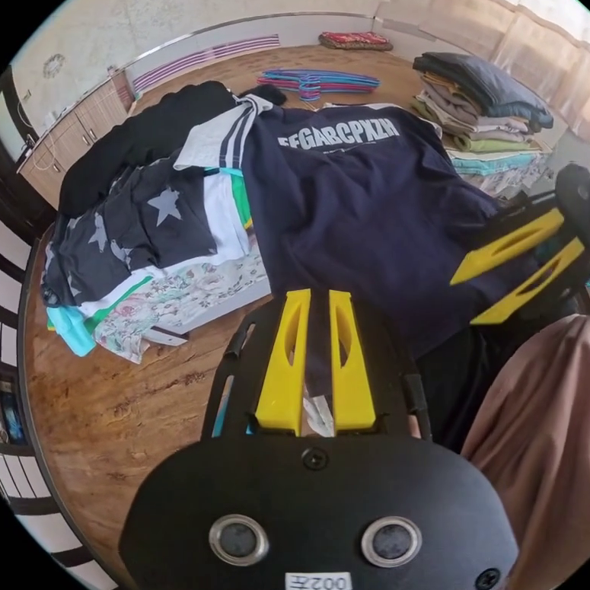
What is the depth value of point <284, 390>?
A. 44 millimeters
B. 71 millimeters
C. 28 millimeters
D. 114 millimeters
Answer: B.
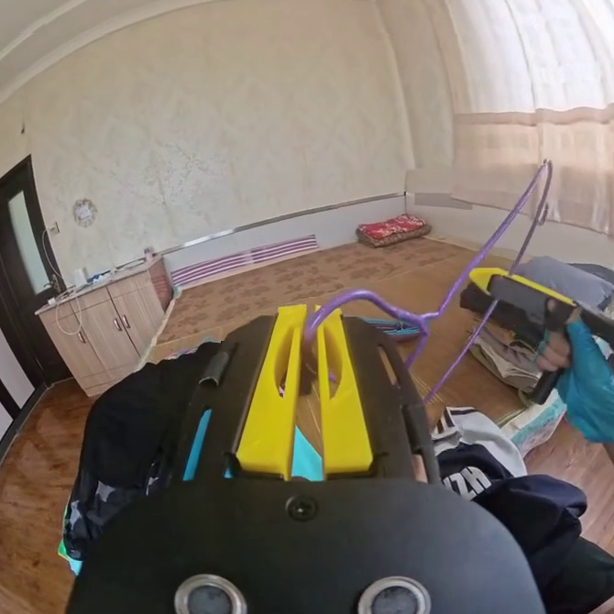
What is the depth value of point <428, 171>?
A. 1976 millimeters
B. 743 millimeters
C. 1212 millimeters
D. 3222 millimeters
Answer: A.
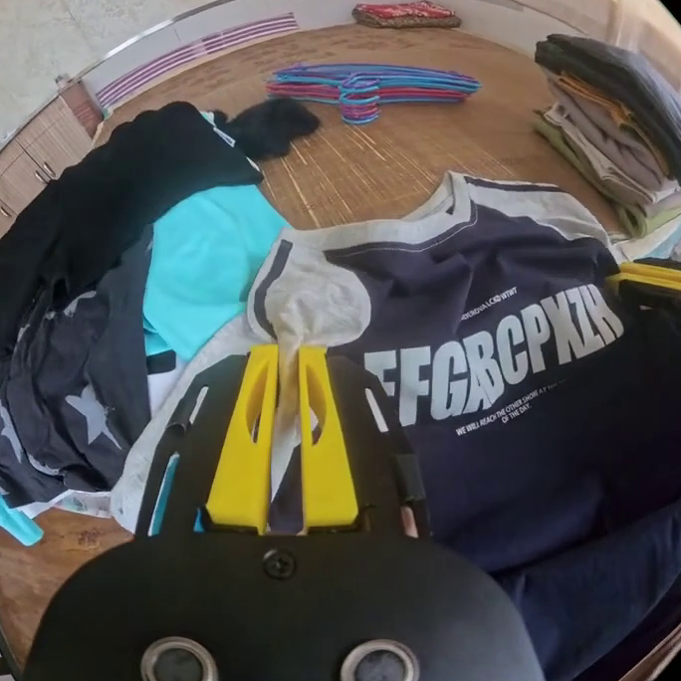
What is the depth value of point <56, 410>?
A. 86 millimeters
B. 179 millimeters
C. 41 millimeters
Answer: B.
